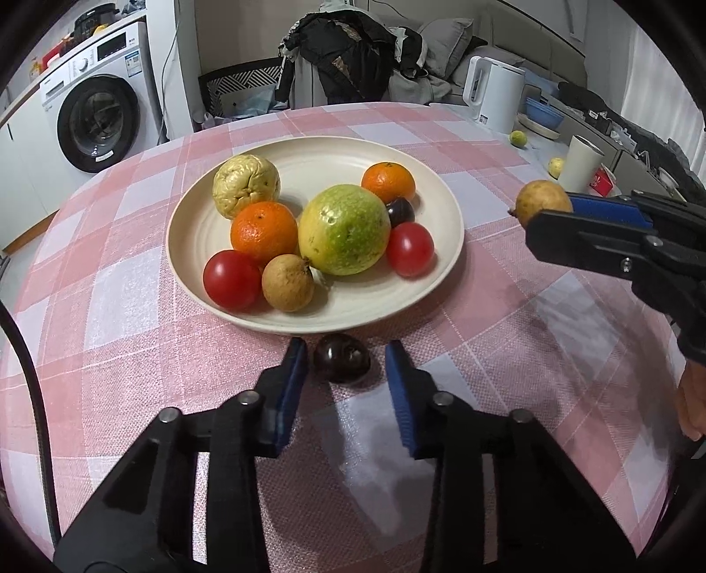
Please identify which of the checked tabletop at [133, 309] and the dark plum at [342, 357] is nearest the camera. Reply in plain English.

Looking at the checked tabletop at [133, 309] and the dark plum at [342, 357], the camera sits closer to the dark plum.

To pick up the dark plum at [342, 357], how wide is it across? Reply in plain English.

The dark plum at [342, 357] has a width of 0.029 metres.

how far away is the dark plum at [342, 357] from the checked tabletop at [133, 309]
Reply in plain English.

distance from the checked tabletop at [133, 309] to the dark plum at [342, 357] is roughly 0.174 metres

